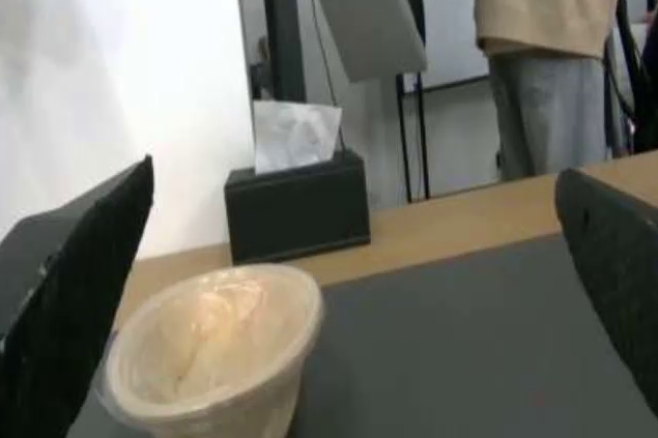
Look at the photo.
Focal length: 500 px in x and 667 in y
Q: Please give distance of the tissue box at (309, 210) from the bowl at (202, 371). Use a full sentence.
A: Taking depth into account, the tissue box at (309, 210) and the bowl at (202, 371) are 32.7 cm apart.
Q: how long the tissue box at (309, 210) is? Use a full sentence.
A: Lengthwise, the tissue box at (309, 210) comes in at around 19.5 cm.
Q: Which is closer: the bowl, the tissue box at (309, 210)? Use a full sentence.
A: Of the bowl and the tissue box at (309, 210), nearest the camera position is the bowl.
